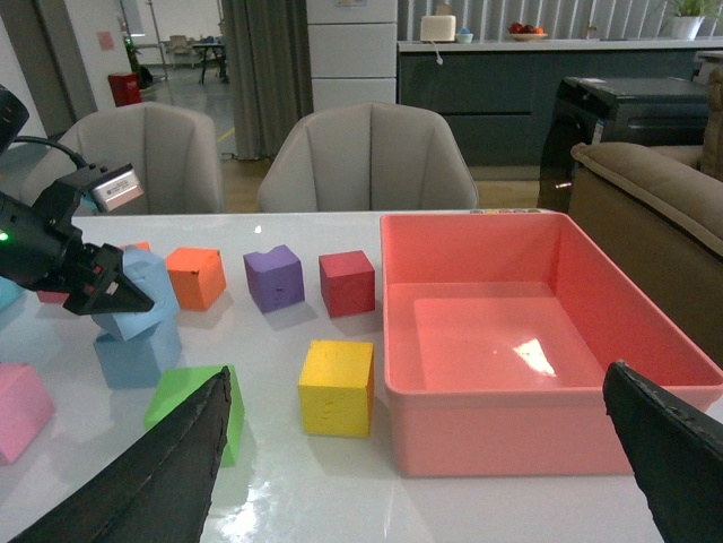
<question>Measure the pink bin at column 497, row 430 to the yellow cube at column 337, row 388, straight line.</question>
<answer>Around 0.131 meters.</answer>
<question>is the yellow cube at column 337, row 388 nearer to camera compared to the surface at column 508, row 291
(yes/no)</question>
<answer>Yes.</answer>
<question>In terms of distance from the camera, does the pink bin at column 497, row 430 exceed the surface at column 664, row 457? (yes/no)</question>
<answer>Yes.</answer>
<question>How far into the scene is the surface at column 16, row 390, counting from the camera?</question>
<answer>Around 0.388 meters.</answer>
